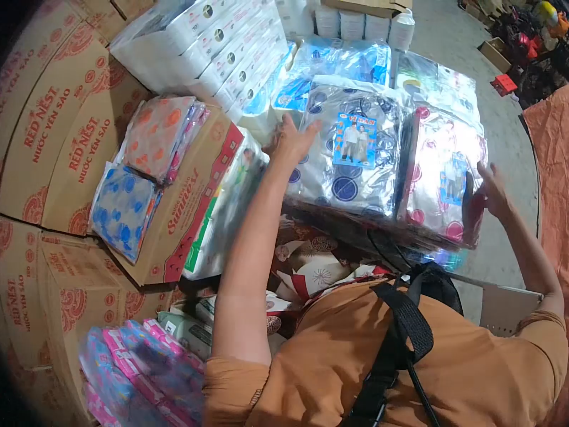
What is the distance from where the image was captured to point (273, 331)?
47.5cm

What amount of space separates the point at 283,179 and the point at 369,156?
0.181 meters

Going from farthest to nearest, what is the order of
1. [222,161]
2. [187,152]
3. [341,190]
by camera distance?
[222,161], [187,152], [341,190]

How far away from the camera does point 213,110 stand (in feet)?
1.534

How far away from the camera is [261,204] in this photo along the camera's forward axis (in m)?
0.306

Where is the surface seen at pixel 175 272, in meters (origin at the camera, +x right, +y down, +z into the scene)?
(-0.313, 0.165, 0.549)

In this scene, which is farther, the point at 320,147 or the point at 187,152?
the point at 187,152

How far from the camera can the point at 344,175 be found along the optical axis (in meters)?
0.380

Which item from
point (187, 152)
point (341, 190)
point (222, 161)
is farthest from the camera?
point (222, 161)

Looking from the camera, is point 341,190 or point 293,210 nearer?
point 341,190

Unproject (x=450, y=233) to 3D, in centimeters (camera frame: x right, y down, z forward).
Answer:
(31.1, 3.9, 32.4)

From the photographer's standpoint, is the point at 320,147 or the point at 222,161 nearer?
the point at 320,147

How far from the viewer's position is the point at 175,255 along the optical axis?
528 mm

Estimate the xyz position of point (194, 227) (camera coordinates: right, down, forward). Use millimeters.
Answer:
(-253, 40, 574)

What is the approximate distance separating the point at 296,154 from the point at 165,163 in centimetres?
31.0

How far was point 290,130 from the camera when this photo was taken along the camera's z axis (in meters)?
0.364

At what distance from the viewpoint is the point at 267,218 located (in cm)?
31.0

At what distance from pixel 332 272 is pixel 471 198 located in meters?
0.347

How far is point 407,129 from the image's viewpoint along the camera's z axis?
0.396m

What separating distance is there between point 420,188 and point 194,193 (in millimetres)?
504

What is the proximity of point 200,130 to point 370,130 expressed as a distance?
383 millimetres

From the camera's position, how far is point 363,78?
0.636 metres

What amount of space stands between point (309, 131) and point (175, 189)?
32.3 centimetres
